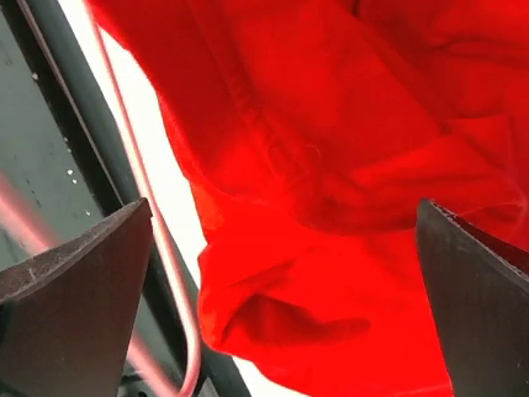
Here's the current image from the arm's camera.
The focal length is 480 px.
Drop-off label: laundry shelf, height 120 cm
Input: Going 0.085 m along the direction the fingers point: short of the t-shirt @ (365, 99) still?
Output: No.
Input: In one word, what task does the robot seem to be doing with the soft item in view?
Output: Folding
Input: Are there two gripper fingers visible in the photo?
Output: Yes, one on each side.
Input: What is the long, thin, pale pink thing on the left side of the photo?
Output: A cable or cord
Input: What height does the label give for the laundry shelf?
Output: The label gives a height of 120 cm.
